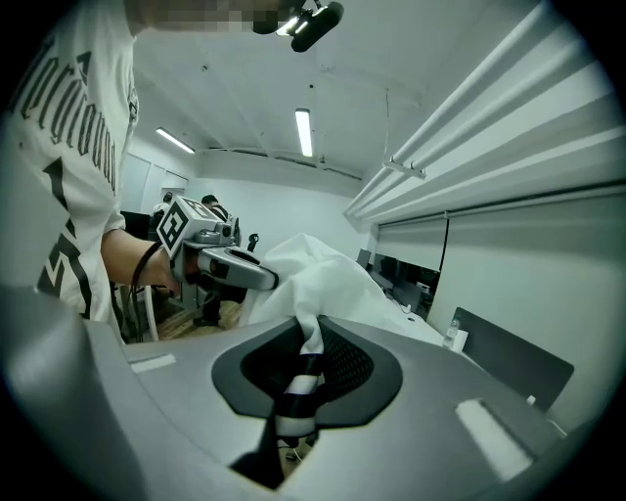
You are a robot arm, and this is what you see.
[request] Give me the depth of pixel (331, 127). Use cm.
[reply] About 233.6 cm from the camera.
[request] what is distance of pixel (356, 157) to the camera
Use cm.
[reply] About 309.4 cm from the camera.
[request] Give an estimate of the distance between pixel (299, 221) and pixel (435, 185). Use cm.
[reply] Around 308.2 cm, point to point.
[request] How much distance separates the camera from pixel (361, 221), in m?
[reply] 3.762 m from the camera.
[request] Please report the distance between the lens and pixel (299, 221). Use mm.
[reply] Estimated at 3792 mm.
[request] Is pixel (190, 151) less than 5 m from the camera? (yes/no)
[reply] yes
